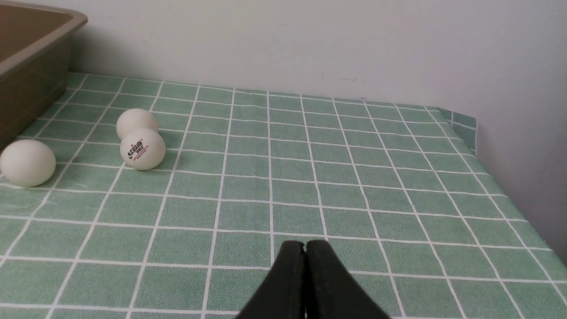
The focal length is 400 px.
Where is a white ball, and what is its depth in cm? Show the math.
Location: (28, 157)
Endpoints: (27, 139), (27, 186)
Apparent size = 186 - 139 = 47 px
True size ~ 3.9 cm
Distance from the camera = focal length * true size / apparent size = 400 * 3.9 / 47 = 33.2 cm
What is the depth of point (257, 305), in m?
0.08
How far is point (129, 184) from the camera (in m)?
0.37
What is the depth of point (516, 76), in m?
0.58
